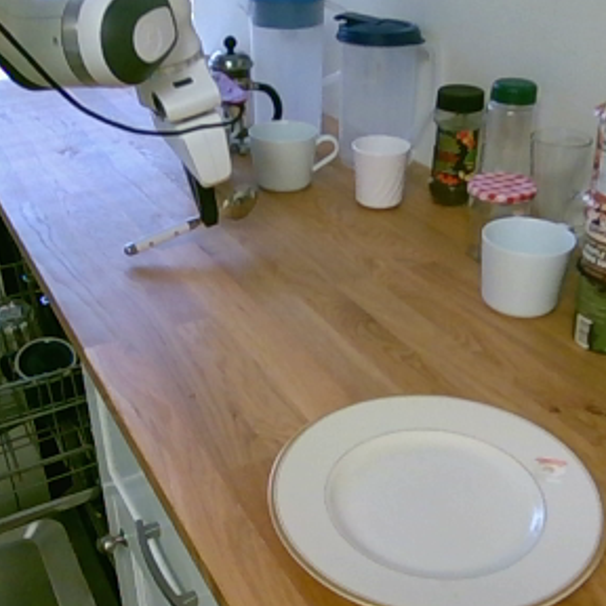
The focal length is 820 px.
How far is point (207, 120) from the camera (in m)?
0.88
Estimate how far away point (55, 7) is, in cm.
79.2
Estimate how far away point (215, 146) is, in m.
0.89
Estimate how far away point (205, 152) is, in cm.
89.1
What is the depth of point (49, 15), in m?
0.79
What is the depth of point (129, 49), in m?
0.78
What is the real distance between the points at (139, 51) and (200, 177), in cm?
15.3
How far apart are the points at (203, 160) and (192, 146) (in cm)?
2.0
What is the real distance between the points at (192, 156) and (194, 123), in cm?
3.5
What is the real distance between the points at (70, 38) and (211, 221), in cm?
30.7
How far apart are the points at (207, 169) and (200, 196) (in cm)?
11.0
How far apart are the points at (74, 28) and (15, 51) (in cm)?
7.7
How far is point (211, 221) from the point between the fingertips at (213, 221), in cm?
1.1
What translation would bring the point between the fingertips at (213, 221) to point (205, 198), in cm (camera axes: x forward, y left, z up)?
-3.9, 0.6, 2.2
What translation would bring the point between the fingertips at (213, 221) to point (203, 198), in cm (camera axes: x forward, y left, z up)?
-4.0, 0.8, 2.2
